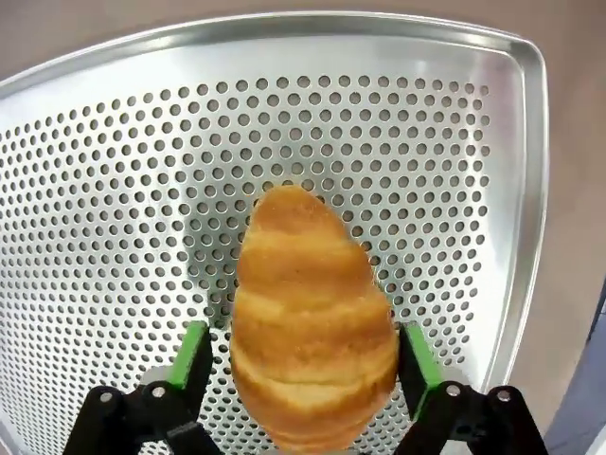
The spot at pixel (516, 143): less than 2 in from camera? no
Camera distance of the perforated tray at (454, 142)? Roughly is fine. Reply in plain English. Estimated at 5 in.
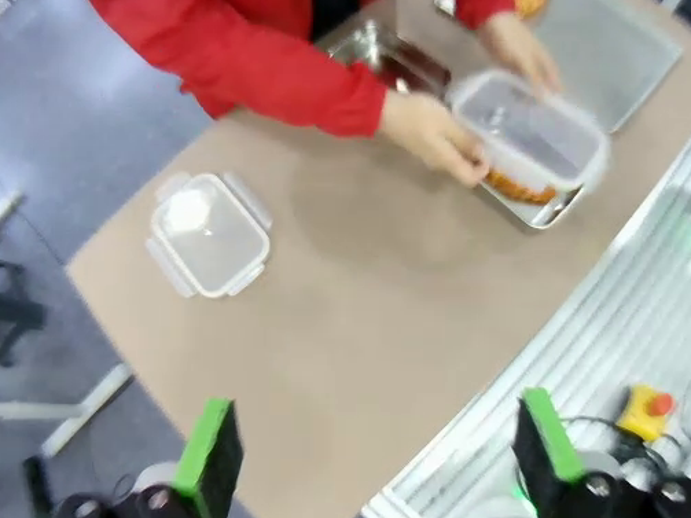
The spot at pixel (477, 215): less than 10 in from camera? no
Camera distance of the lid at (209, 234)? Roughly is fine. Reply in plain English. Estimated at 29 in.
